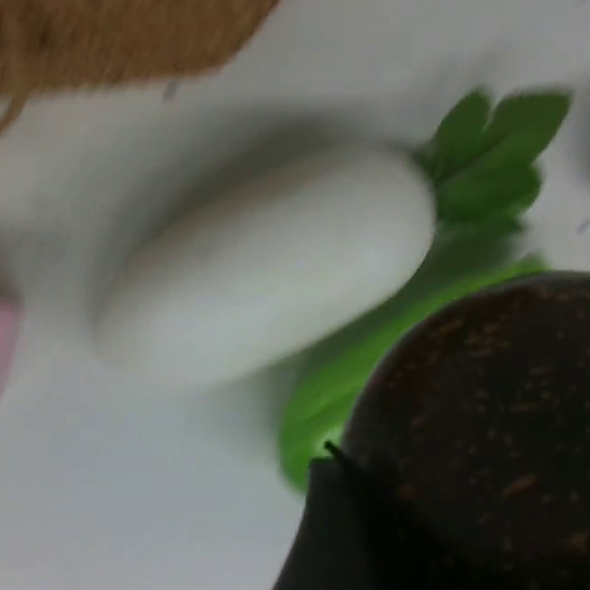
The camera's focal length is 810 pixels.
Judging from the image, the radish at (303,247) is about 13.4 cm long.
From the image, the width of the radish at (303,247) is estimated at 5.9 cm.
